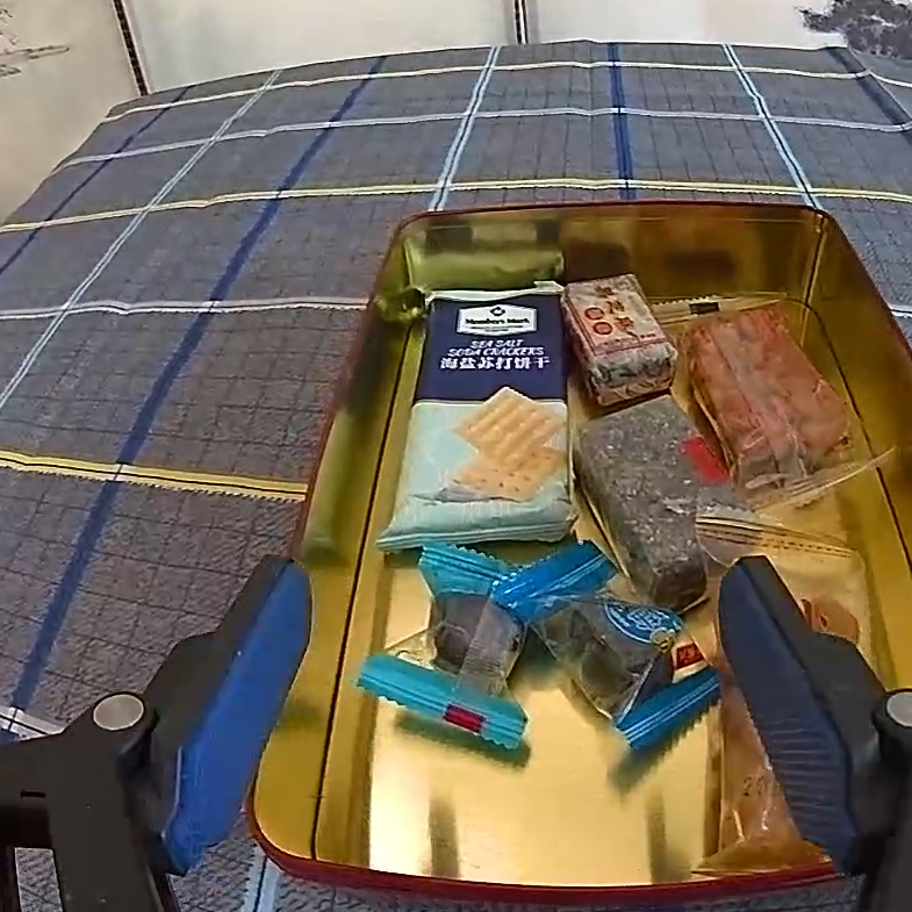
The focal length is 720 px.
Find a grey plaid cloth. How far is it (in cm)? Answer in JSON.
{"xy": [66, 469], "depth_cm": 26.0}
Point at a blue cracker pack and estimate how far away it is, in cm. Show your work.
Pixel: (486, 469)
Opposite edges: (411, 419), (566, 412)
Size in pixels = √((566 − 411)² + (419 − 412)²) = 155 px
Real size ≈ 5.3 cm
Depth = focal length × real size ÷ size in pixels = 720 × 5.3 ÷ 155 = 24.6 cm
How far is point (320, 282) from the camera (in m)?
0.341
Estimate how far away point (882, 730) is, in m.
0.071
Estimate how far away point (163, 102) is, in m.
0.610
